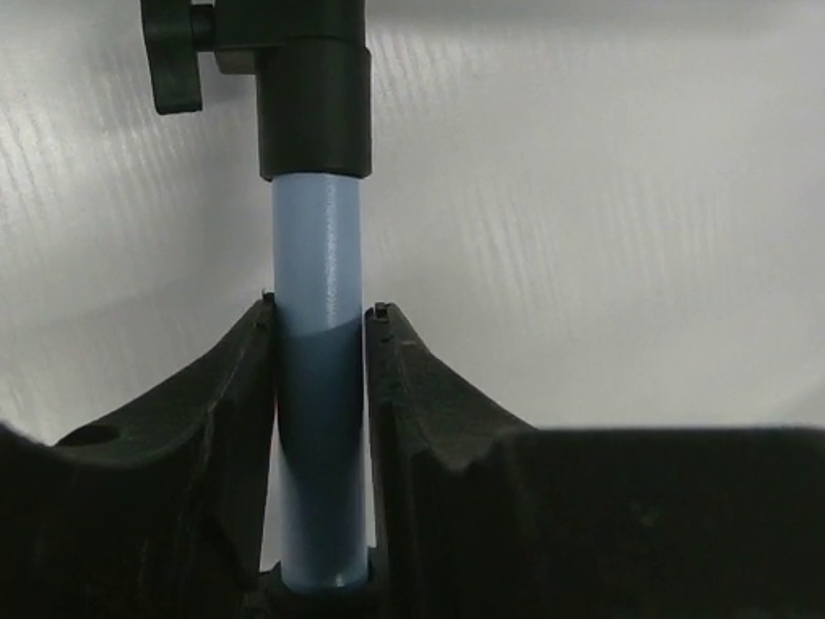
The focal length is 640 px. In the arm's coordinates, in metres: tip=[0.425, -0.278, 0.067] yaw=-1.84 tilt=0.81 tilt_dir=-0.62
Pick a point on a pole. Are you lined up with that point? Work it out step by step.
Pole: at (319, 246)
Where the gripper would land if it went straight down: (329, 316)
Offset right in the image: about -0.007 m
Offset up in the image: about 0.019 m
Image right, in the arm's axes = (cos(yaw), sin(yaw)) = (cos(-1.84), sin(-1.84)) = (-0.266, -0.964)
Image up, in the arm's axes = (-sin(yaw), cos(yaw)) = (0.964, -0.266)
Move = offset right * image right + offset up * image up = -0.007 * (-0.266, -0.964) + 0.019 * (0.964, -0.266) = (0.020, 0.002) m
Goal = tip + move = (0.425, -0.278) + (0.020, 0.002) = (0.445, -0.276) m
Length of the move = sqrt(0.020^2 + 0.002^2) = 0.02010 m
Lined up (within 0.02 m)? 0.02010 >= 0.02, so no
